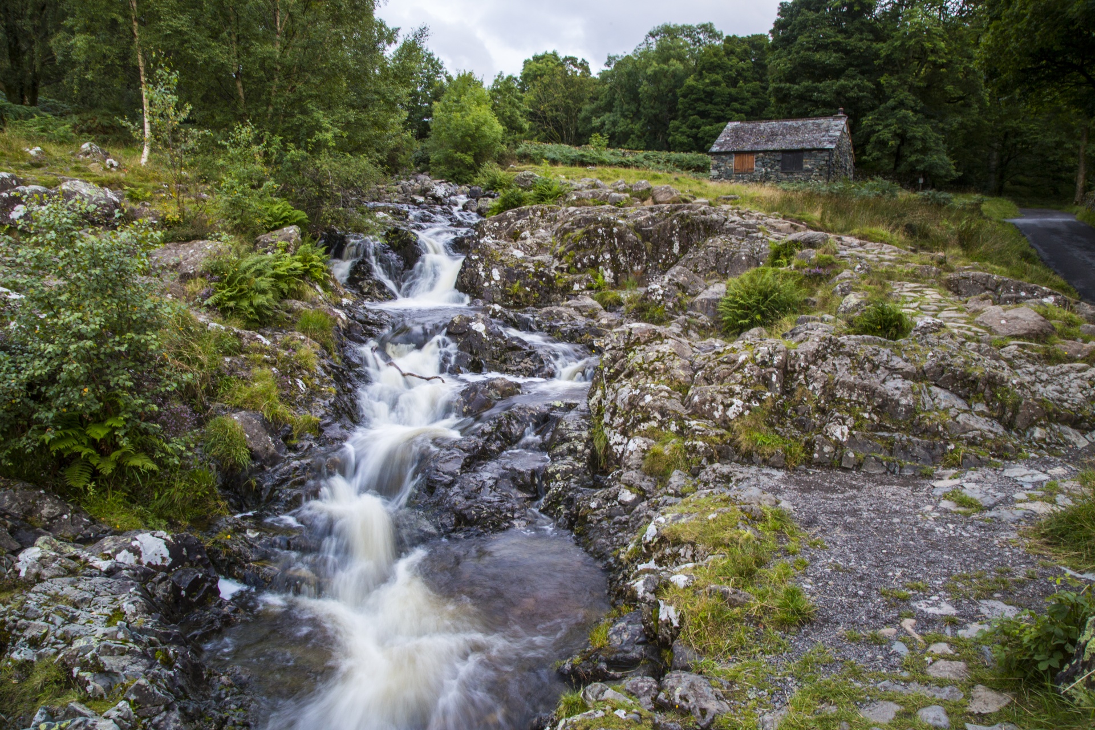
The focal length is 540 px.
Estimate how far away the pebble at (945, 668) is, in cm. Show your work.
Endpoints: (927, 667), (968, 672)
Real size ~ 28.7 cm
Size in the image = sqrt((968 - 927)**2 + (672 - 667)**2) = 41 px
Depth = focal length * real size / size in the image = 540 * 28.7 / 41 = 378.0 cm
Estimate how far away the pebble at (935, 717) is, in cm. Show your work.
Endpoints: (918, 710), (950, 726)
Real size ~ 22.1 cm
Size in the image = sqrt((950 - 918)**2 + (726 - 710)**2) = 36 px
Depth = focal length * real size / size in the image = 540 * 22.1 / 36 = 331.5 cm
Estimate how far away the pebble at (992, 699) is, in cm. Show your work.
Endpoints: (970, 699), (1011, 699)
Real size ~ 25.7 cm
Size in the image = 1011 - 970 = 41 px
Depth = focal length * real size / size in the image = 540 * 25.7 / 41 = 338.5 cm
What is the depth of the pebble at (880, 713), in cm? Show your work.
Endpoints: (859, 711), (902, 708)
Real size ~ 28.5 cm
Size in the image = sqrt((902 - 859)**2 + (711 - 708)**2) = 43 px
Depth = focal length * real size / size in the image = 540 * 28.5 / 43 = 357.9 cm
